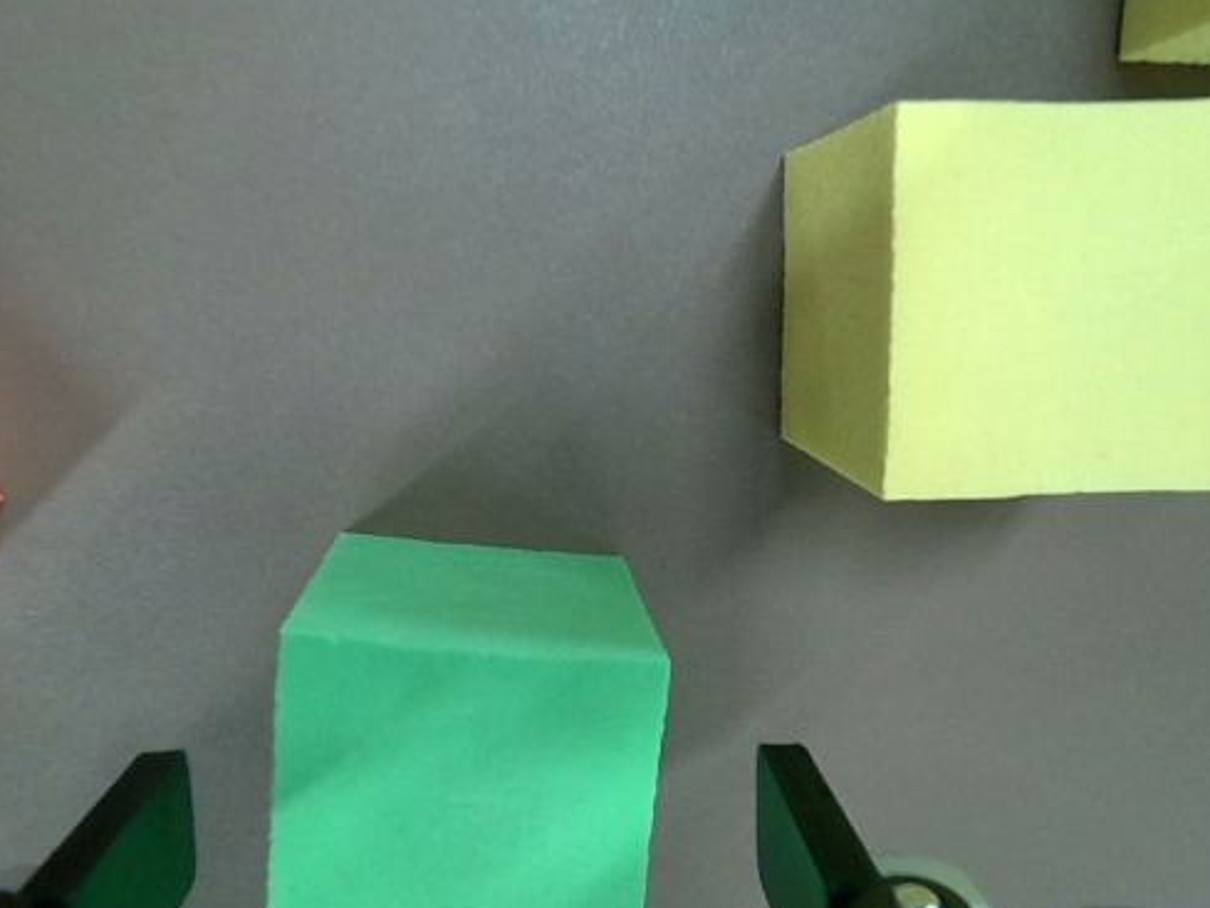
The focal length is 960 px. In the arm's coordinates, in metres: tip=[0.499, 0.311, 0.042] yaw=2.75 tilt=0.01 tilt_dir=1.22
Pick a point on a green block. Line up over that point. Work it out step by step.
Green block: at (473, 693)
Where the gripper would land: (474, 763)
Error right in the picture: about 0.001 m
Error up in the picture: about 0.017 m
Picture right, in the arm's axes = (cos(yaw), sin(yaw)) = (cos(2.75), sin(2.75)) = (-0.924, 0.382)
Picture up, in the arm's axes = (-sin(yaw), cos(yaw)) = (-0.382, -0.924)
Move = error right * picture right + error up * picture up = 0.001 * (-0.924, 0.382) + 0.017 * (-0.382, -0.924) = (-0.007, -0.015) m
Goal = tip + move = (0.499, 0.311) + (-0.007, -0.015) = (0.492, 0.296) m
Length of the move = sqrt((-0.007)^2 + (-0.015)^2) = 0.017 m
Lined up before moving (within 0.02 m)? 0.017 < 0.02, so yes
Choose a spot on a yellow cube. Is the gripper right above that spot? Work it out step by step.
Yellow cube: at (1040, 293)
Where the gripper would land: (474, 763)
Error right in the picture: about 0.086 m
Error up in the picture: about 0.079 m
Picture right, in the arm's axes = (cos(yaw), sin(yaw)) = (cos(2.75), sin(2.75)) = (-0.924, 0.382)
Picture up, in the arm's axes = (-sin(yaw), cos(yaw)) = (-0.382, -0.924)
Move = error right * picture right + error up * picture up = 0.086 * (-0.924, 0.382) + 0.079 * (-0.382, -0.924) = (-0.110, -0.040) m
Goal = tip + move = (0.499, 0.311) + (-0.110, -0.040) = (0.389, 0.271) m
Length of the move = sqrt((-0.110)^2 + (-0.040)^2) = 0.117 m
Lined up (within 0.02 m)? 0.117 >= 0.02, so no
